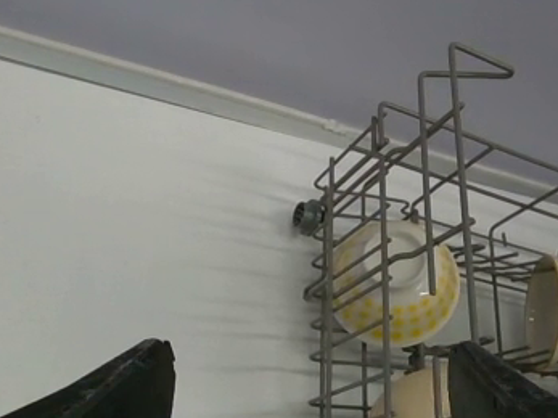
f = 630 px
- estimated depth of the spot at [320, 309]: 58 cm.
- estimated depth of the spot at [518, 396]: 10 cm.
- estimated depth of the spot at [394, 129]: 72 cm.
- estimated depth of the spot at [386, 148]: 73 cm.
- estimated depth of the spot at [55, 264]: 52 cm.
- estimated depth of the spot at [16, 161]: 55 cm.
